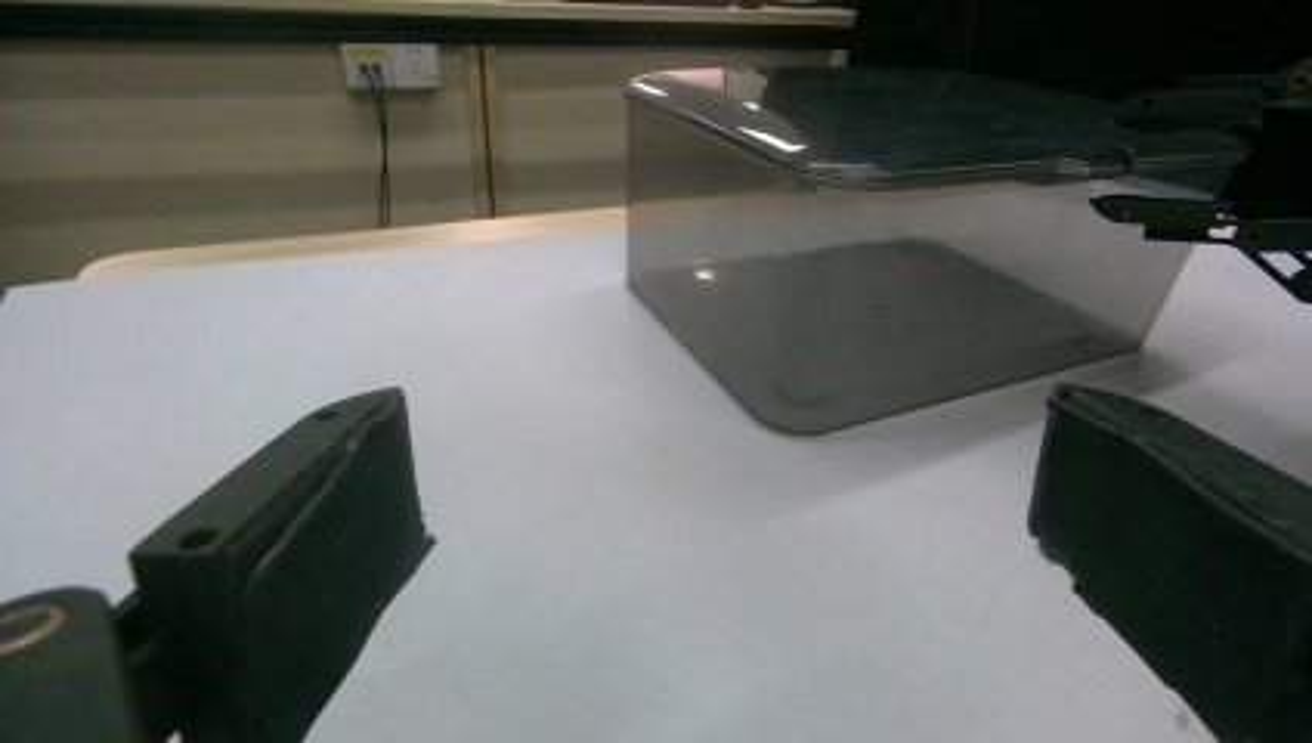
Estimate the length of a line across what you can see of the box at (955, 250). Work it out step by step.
True size ≈ 25.3 cm
Edges: (629, 250), (1189, 250)
Apparent size = 1189 - 629 = 560 px
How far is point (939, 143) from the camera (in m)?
0.22
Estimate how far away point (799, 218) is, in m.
0.21
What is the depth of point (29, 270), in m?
1.19
